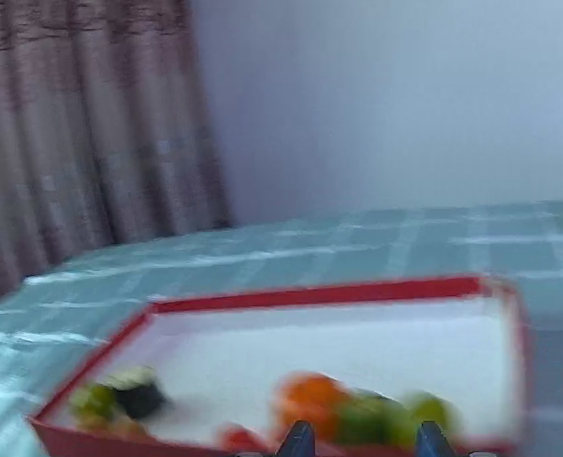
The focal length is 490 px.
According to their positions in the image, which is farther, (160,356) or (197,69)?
(197,69)

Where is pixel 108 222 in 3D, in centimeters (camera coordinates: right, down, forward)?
(-46.0, -2.9, 127.4)

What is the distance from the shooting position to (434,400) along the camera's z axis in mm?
231

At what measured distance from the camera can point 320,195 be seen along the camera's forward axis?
1.399m

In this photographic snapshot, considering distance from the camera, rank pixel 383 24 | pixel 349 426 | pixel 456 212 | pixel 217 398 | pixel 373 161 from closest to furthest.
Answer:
1. pixel 349 426
2. pixel 217 398
3. pixel 456 212
4. pixel 383 24
5. pixel 373 161

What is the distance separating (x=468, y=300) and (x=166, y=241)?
2.020 feet

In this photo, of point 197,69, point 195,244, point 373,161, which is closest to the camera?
point 195,244

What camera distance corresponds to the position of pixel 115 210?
50.07 inches

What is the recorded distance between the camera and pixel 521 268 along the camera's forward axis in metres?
0.446

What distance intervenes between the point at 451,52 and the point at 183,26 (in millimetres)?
835

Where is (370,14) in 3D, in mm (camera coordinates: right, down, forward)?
(199, -544, 1162)

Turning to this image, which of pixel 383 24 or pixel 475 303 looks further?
pixel 383 24

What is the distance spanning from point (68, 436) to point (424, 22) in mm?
1121

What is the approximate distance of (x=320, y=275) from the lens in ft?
1.755

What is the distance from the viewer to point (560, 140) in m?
0.975

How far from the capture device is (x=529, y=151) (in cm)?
102.7

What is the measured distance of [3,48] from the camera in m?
1.008

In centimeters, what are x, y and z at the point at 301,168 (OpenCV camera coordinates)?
(5.4, -16.9, 140.7)

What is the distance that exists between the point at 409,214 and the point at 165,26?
3.664 feet

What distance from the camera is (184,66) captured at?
4.911 feet

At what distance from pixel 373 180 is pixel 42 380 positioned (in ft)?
3.324

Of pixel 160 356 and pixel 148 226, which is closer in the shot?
pixel 160 356

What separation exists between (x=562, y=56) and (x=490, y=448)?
101.5 centimetres
